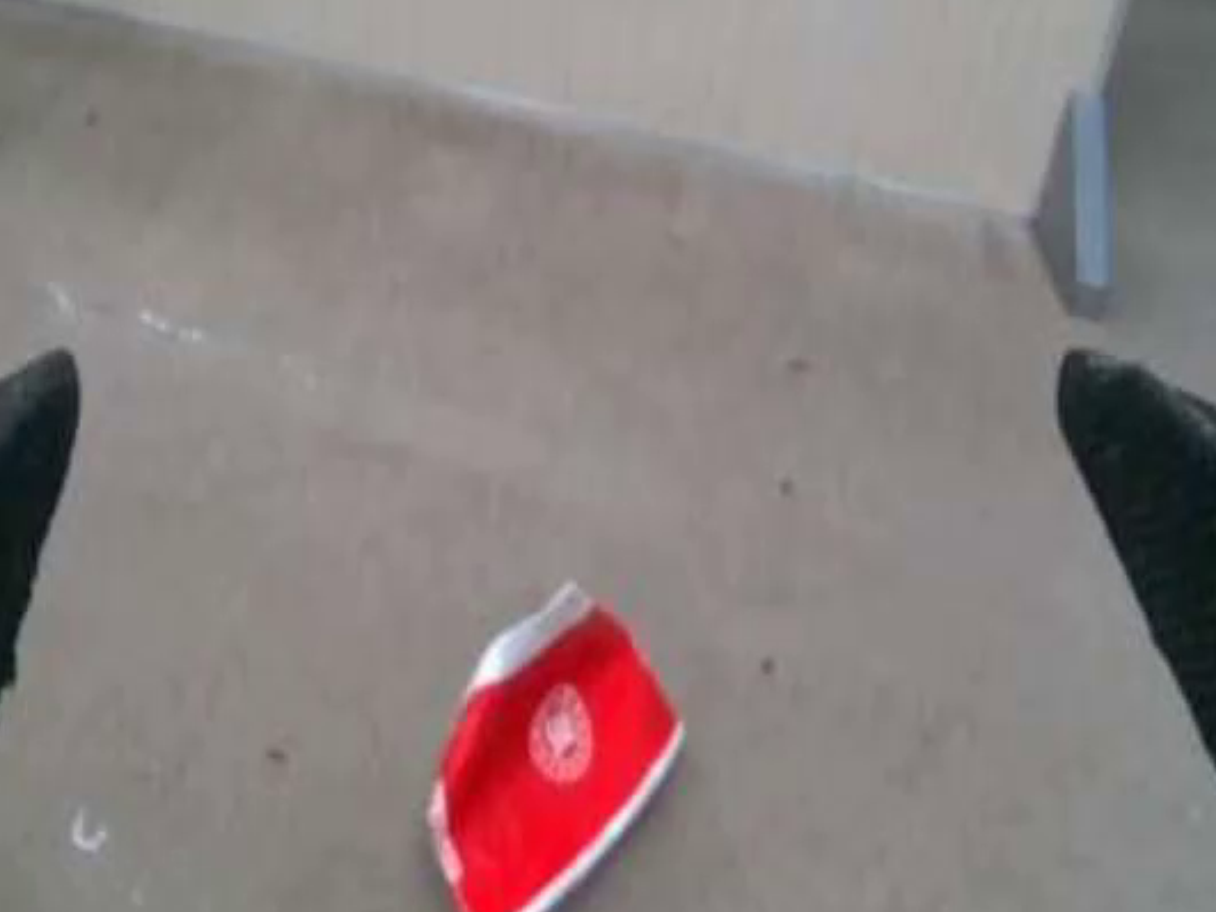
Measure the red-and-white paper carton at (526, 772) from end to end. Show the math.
Real span ≈ 14.0 cm
Edge pixels: (441, 864), (637, 653)
Apparent span = sqrt((637 - 441)^2 + (864 - 653)^2) = 288 px
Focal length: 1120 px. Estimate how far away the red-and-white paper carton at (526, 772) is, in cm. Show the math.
Distance from the camera = focal length * real span / apparent span = 1120 * 14.0 / 288 = 54.4 cm
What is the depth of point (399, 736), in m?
0.585
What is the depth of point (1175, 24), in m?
1.630
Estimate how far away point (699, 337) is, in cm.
89.4
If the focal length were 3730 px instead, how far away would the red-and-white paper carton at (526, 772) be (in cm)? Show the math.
Distance from the camera = focal length * real span / apparent span = 3730 * 14.0 / 288 = 181.3 cm
